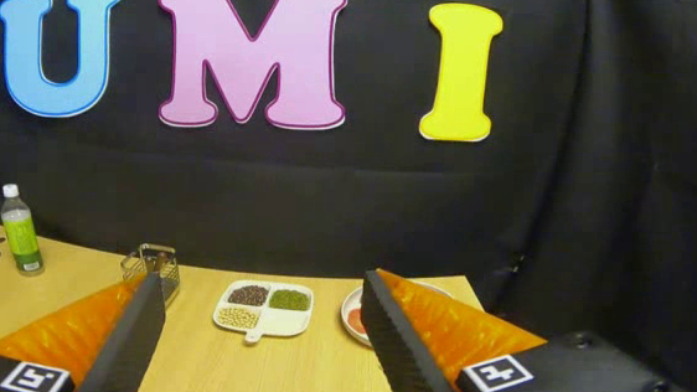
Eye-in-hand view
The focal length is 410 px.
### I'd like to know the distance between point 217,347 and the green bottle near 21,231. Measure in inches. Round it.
17

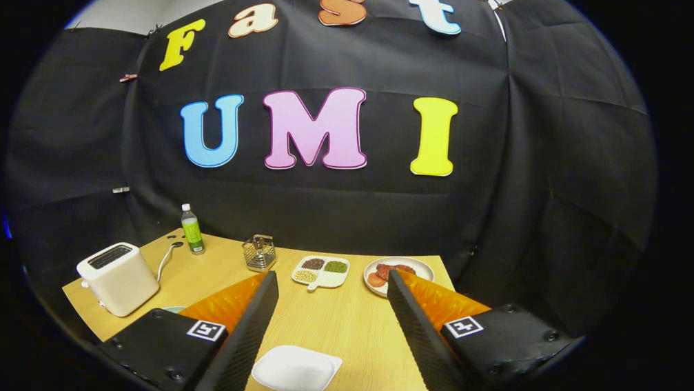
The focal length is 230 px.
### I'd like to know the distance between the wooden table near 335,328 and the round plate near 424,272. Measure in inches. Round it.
12

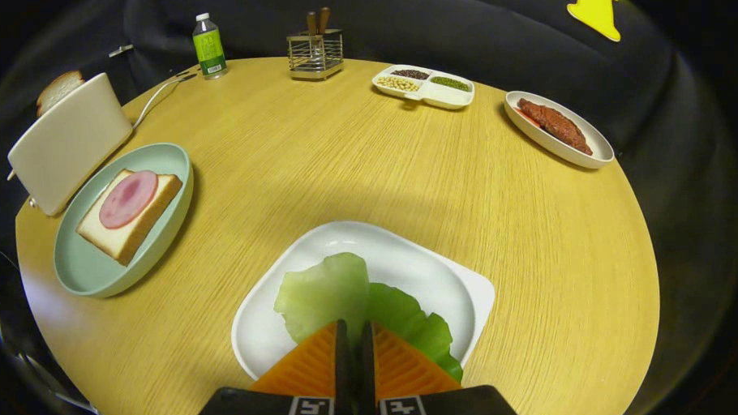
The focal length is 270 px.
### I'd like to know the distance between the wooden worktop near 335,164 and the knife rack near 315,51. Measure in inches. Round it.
12

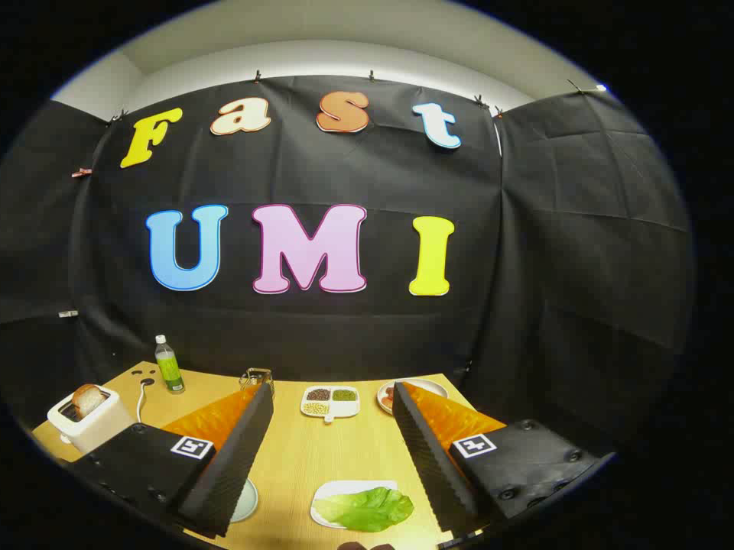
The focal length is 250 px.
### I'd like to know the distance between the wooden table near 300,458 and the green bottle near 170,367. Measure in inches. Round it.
18

